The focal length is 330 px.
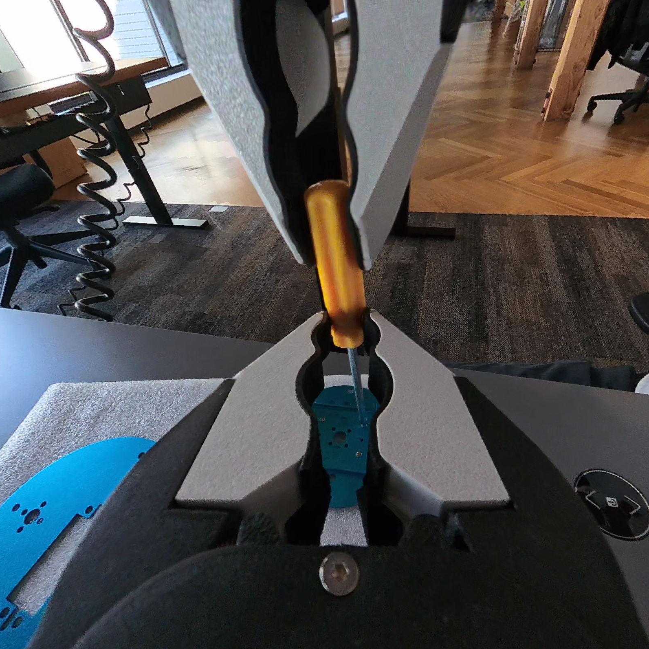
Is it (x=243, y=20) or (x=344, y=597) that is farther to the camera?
(x=243, y=20)

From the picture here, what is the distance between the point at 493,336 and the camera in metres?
1.15

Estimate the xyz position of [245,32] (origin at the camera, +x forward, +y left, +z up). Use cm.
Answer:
(8.8, 1.9, 7.1)

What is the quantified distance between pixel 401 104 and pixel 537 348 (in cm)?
124.7

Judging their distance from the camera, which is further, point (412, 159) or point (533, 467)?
point (412, 159)

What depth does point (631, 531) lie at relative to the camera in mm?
143

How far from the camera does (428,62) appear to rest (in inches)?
2.96

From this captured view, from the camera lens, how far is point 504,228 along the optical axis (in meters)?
1.64

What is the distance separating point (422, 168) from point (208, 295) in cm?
173.7

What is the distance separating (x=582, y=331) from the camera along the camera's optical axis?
43.45 inches

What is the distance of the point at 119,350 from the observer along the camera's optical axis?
0.30 m

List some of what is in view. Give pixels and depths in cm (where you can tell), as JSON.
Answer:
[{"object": "orange-handled screwdriver", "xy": [337, 267], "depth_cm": 11.8}, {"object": "round inset button", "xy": [612, 510], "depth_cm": 15.1}, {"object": "small blue disc", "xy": [344, 499], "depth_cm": 17.5}, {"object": "coiled cable", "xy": [103, 167]}, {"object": "blue bracket", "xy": [342, 436], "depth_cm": 20.1}, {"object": "grey table", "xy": [551, 440], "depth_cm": 18.2}]

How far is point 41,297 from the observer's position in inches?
67.86

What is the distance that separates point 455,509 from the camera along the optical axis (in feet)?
0.19

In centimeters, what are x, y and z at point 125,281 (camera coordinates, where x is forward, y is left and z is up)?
(173.9, 97.0, 20.0)

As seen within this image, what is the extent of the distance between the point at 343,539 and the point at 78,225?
274.3cm

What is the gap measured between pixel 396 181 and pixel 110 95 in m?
1.71

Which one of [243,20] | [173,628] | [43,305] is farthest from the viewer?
[43,305]
